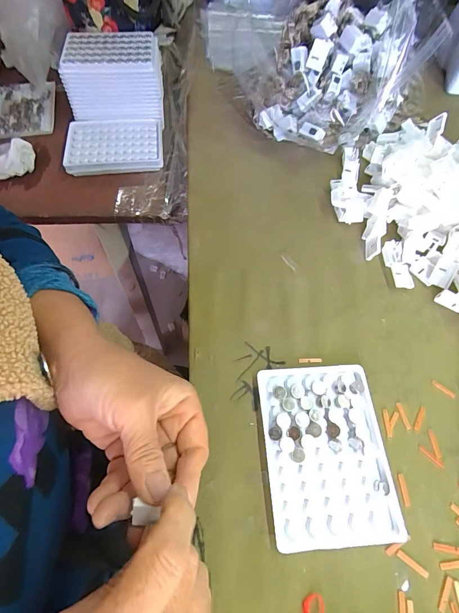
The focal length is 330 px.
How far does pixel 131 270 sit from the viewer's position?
0.642 meters

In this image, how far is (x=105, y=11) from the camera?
512mm

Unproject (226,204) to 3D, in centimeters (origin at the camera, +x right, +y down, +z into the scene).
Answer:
(-0.4, -12.3, 40.1)

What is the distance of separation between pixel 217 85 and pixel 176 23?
222mm

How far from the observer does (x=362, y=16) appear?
16.00 inches

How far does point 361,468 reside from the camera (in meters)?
0.261

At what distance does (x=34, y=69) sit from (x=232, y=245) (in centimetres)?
44.3

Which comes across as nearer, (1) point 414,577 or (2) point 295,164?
(1) point 414,577

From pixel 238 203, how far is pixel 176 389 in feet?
0.840

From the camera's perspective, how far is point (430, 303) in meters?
0.337

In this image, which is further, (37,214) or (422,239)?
(37,214)

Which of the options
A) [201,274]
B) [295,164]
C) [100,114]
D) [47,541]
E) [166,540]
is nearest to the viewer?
[166,540]

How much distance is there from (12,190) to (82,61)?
19.5cm

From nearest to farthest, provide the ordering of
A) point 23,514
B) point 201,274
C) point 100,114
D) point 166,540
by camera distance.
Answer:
point 166,540 < point 23,514 < point 201,274 < point 100,114

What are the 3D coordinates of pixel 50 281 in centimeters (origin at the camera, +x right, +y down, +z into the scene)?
(-14.6, -2.0, 27.1)

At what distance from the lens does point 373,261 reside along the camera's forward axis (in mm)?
357

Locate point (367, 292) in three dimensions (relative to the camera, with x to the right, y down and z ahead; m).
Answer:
(0.140, -0.015, 0.337)

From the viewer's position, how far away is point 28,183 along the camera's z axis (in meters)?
0.449

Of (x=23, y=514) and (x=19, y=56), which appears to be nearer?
(x=23, y=514)

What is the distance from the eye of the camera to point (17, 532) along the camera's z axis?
20.7 cm

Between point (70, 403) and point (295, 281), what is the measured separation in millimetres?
230

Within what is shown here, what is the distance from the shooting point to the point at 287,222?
14.99 inches

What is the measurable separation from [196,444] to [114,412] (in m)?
0.061
